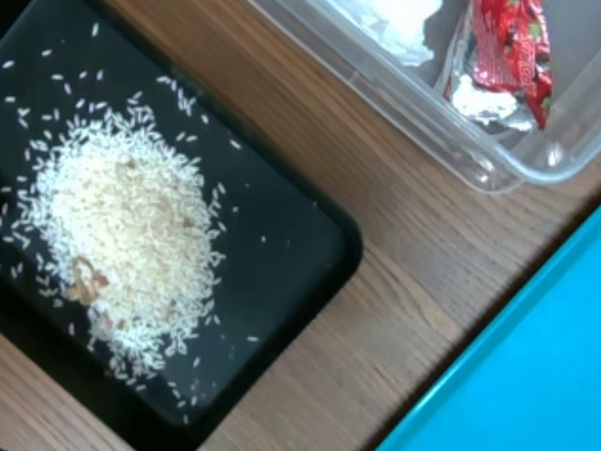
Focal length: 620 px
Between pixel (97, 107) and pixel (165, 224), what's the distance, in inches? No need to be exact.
Approx. 3 inches

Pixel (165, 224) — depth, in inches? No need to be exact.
Approx. 15 inches

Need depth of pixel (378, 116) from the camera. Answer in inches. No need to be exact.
Approx. 15 inches

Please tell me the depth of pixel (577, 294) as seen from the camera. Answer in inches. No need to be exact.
Approx. 15 inches

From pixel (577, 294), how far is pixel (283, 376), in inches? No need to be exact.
Approx. 7 inches

